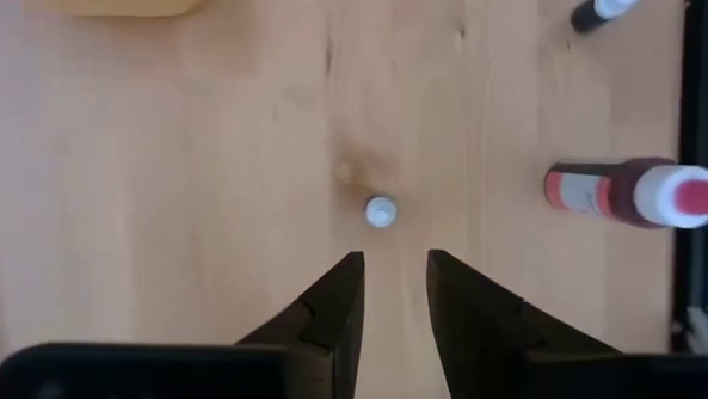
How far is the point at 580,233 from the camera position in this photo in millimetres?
271

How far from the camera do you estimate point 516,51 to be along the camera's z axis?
260 mm

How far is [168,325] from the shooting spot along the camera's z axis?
26.2 cm

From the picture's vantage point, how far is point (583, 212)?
22.7cm

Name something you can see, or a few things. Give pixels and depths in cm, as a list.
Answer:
- red bottle (632, 192): 18.1 cm
- small white-capped bottle (380, 212): 23.2 cm

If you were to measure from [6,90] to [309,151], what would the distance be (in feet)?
0.66

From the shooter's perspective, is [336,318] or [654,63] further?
[654,63]

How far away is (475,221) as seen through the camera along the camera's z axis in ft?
0.88

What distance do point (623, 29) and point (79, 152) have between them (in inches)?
14.75

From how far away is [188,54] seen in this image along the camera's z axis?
0.820ft

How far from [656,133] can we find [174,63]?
330mm

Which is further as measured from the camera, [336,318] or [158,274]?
[158,274]

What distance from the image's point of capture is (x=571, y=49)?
0.26 meters

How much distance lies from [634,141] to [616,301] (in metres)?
0.11

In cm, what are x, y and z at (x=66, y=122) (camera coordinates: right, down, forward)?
(-19.0, -5.1, 24.9)

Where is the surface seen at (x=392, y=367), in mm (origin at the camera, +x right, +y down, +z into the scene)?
(27, 118, 271)

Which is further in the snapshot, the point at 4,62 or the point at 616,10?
the point at 4,62

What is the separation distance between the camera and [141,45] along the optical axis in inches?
9.78
